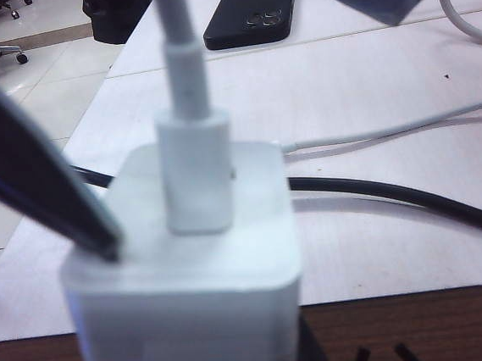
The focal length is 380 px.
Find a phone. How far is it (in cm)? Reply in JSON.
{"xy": [253, 13], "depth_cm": 39.4}
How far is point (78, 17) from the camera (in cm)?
280.1
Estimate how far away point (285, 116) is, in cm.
27.1
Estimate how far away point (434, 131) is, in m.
0.229
